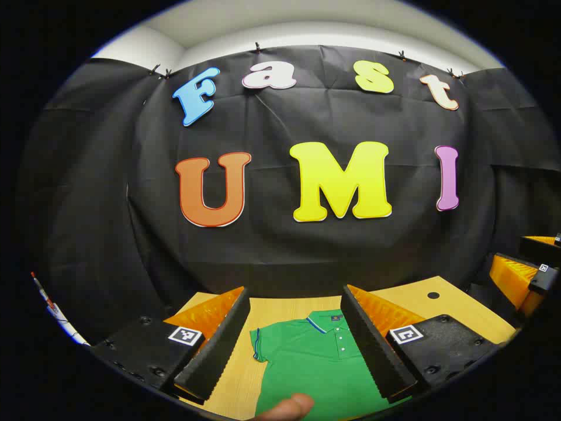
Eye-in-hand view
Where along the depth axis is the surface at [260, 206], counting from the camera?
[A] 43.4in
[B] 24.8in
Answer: B
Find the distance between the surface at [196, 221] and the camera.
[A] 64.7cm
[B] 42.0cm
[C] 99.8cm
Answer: A
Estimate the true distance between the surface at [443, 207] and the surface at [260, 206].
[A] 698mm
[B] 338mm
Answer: A
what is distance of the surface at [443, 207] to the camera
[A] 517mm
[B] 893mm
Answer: A
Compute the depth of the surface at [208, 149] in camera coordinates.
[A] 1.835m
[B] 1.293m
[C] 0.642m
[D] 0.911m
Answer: C
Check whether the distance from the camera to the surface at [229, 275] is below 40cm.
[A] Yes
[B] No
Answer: B
